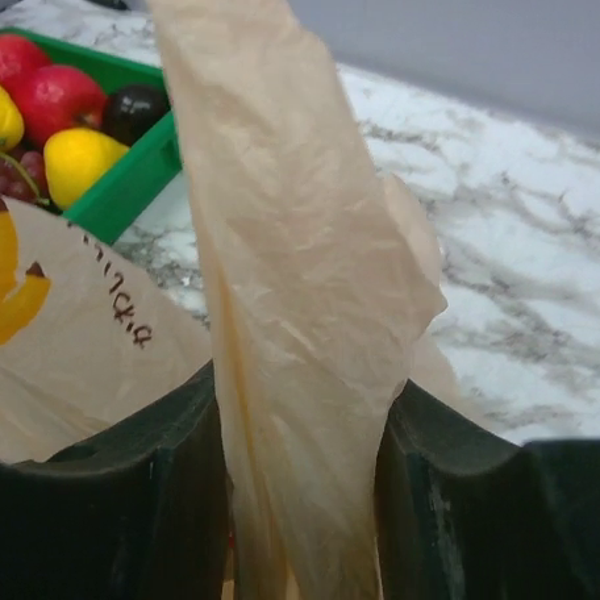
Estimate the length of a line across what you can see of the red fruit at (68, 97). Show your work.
True size ≈ 6.6 cm
Edges: (22, 114), (99, 87)
Size in the image = √((99 − 22)² + (114 − 87)²) = 82 px
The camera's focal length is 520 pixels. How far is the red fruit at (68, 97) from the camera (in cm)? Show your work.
Depth = focal length × true size / size in the image = 520 × 6.6 / 82 = 41.9 cm
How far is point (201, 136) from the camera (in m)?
0.089
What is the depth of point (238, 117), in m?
0.089
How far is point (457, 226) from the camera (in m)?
0.424
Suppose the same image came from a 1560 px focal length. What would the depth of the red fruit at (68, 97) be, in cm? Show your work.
Depth = focal length × true size / size in the image = 1560 × 6.6 / 82 = 125.6 cm
